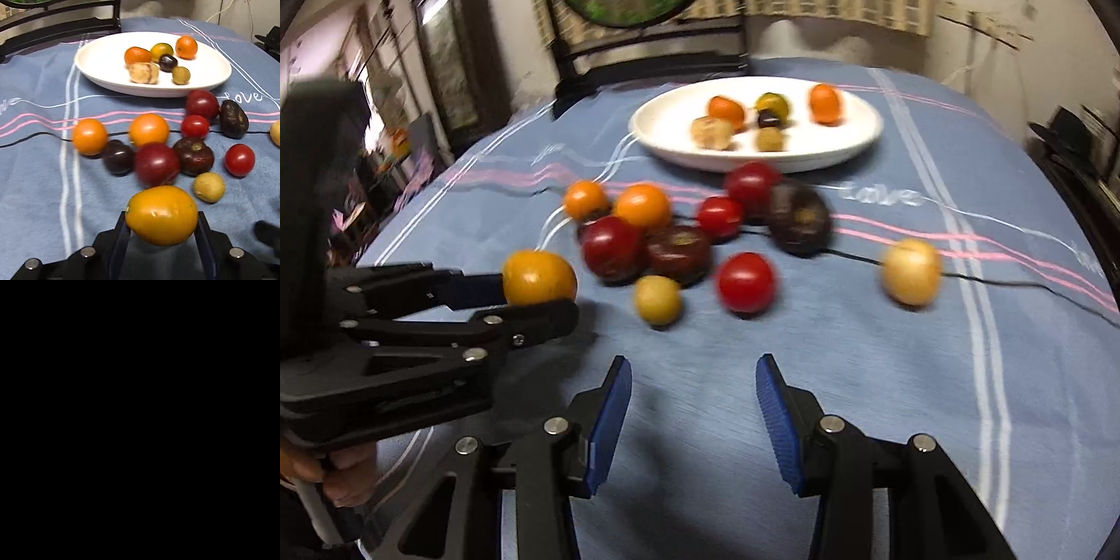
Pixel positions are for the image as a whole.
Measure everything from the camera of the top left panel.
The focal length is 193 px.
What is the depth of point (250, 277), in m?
0.06
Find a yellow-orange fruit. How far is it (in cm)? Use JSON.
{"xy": [161, 215], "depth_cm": 9.9}
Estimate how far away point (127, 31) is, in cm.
40.7
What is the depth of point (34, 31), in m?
0.30
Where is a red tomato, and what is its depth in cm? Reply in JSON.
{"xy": [240, 160], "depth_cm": 17.1}
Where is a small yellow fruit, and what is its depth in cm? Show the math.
Position in the image: (209, 187)
Opposite edges: (193, 183), (225, 191)
Size in pixels = sqrt((225 - 193)^2 + (191 - 183)^2) = 33 px
Actual size ≈ 2.8 cm
Depth = focal length * actual size / size in pixels = 193 * 2.8 / 33 = 16.4 cm
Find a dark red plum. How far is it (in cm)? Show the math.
Position in the image: (157, 165)
Opposite edges: (134, 168), (179, 159)
Size in pixels = sqrt((179 - 134)^2 + (168 - 159)^2) = 46 px
Actual size ≈ 3.7 cm
Depth = focal length * actual size / size in pixels = 193 * 3.7 / 46 = 15.5 cm
